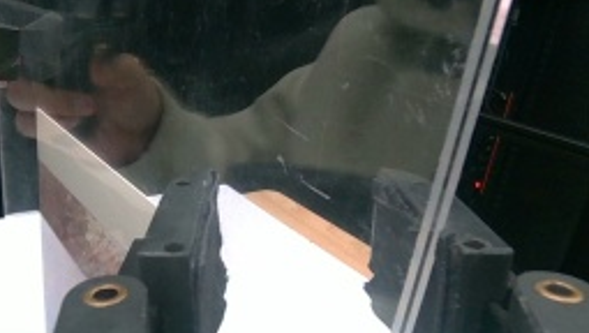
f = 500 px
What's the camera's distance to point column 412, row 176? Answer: 7.4 cm
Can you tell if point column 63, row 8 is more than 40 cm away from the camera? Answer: no
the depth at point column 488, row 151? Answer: 207.4 cm
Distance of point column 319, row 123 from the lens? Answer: 8.5 cm
